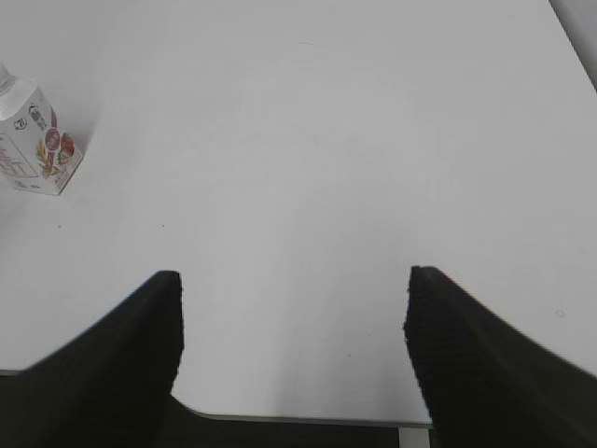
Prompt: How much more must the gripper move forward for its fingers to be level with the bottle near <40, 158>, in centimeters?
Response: 29.6 centimeters

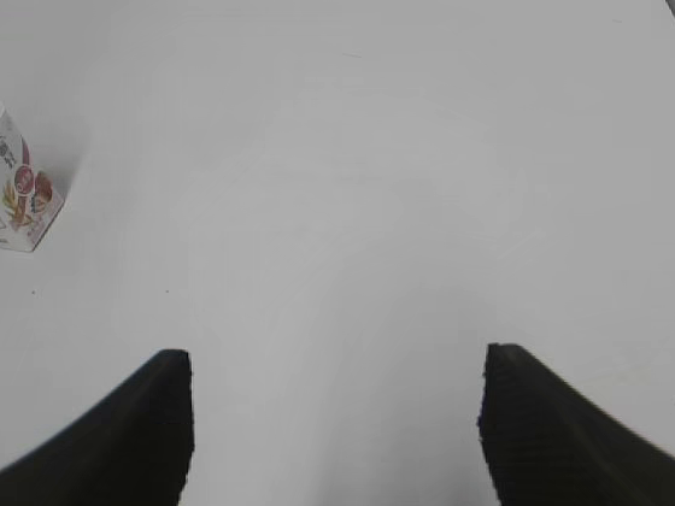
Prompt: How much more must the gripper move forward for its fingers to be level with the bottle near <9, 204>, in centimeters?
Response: 29.6 centimeters

